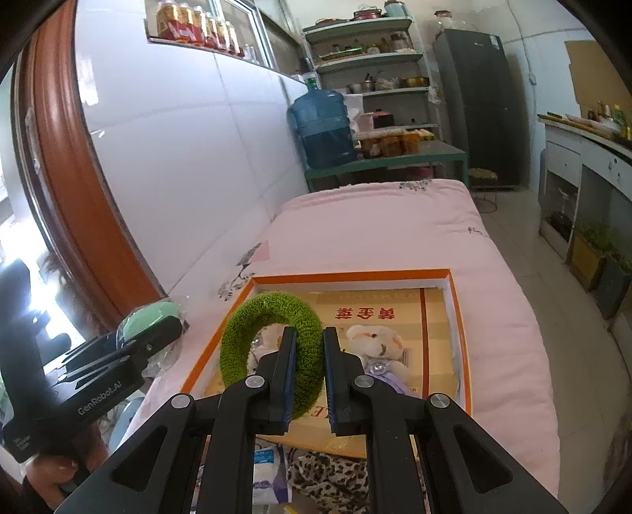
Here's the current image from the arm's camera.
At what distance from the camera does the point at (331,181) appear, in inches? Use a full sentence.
The point at (331,181) sits 50.9in from the camera.
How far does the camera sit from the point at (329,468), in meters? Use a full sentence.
The estimated depth of the point at (329,468) from the camera is 0.141m.
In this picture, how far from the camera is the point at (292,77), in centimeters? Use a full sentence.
From the lens, the point at (292,77) is about 111.9cm away.
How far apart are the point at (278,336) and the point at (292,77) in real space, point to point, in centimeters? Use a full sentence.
From the point at (278,336) to the point at (292,77) it is 149.4cm.
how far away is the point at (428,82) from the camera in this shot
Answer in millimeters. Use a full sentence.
From the viewpoint of this photo, the point at (428,82) is 1415mm away.
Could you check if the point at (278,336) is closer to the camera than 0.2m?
no
